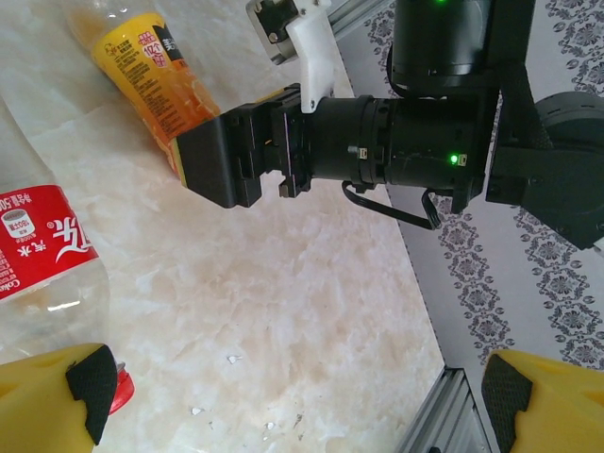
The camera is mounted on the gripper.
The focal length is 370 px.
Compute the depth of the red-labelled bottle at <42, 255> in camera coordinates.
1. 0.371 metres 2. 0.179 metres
2
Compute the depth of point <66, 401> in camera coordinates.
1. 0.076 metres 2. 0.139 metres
1
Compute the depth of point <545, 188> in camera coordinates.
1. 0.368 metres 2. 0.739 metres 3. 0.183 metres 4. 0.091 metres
3
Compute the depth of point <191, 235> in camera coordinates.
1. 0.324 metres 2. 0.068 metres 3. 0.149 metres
1
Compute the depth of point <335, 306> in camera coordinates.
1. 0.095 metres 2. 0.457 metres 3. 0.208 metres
2
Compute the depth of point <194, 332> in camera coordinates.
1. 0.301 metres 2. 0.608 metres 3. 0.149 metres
1
